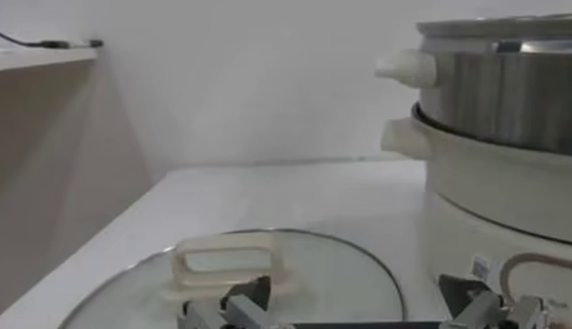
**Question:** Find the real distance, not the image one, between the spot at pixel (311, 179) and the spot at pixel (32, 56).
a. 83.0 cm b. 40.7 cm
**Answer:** b.

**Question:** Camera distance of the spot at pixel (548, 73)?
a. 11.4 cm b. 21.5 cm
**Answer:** b.

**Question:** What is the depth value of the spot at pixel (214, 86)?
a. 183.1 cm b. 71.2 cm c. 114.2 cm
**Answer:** b.

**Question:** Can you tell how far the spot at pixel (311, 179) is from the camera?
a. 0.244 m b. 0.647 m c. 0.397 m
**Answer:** b.

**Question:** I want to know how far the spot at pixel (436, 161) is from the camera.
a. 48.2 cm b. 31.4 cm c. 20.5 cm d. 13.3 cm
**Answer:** b.

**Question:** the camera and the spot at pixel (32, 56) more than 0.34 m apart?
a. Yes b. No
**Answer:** a.

